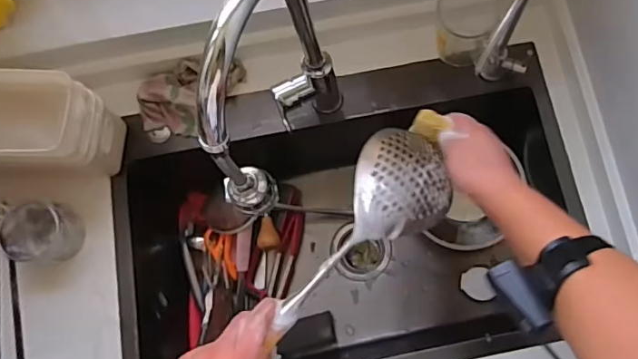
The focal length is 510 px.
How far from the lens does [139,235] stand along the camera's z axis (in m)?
0.96

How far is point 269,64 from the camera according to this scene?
2.797 ft

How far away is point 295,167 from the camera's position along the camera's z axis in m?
0.97

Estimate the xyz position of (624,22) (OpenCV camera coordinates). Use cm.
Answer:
(43.5, -22.5, 67.6)

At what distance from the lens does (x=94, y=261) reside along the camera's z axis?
800 mm

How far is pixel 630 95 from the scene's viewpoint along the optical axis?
2.313 feet

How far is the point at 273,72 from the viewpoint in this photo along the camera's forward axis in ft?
2.79

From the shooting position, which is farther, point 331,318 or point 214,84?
point 331,318

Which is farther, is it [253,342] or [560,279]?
[253,342]

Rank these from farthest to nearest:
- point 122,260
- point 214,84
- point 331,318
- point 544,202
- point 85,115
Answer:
point 331,318
point 122,260
point 85,115
point 544,202
point 214,84

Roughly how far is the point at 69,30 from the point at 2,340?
1.846 feet

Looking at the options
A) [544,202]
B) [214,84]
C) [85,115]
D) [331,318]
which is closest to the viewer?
[214,84]

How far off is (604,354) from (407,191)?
0.26 m

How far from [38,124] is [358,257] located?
577 millimetres

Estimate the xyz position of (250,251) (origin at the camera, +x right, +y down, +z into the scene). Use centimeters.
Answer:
(-11.4, 12.6, 93.0)

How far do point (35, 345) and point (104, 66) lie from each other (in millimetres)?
435

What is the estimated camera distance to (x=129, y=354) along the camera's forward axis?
2.490ft

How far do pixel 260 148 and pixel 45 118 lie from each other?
0.33 m

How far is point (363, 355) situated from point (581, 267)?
551mm

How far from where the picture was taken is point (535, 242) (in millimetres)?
467

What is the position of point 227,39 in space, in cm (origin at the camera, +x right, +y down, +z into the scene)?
(-7.1, -11.2, 42.1)

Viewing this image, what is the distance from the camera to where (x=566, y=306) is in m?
0.44

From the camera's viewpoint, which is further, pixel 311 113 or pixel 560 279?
pixel 311 113
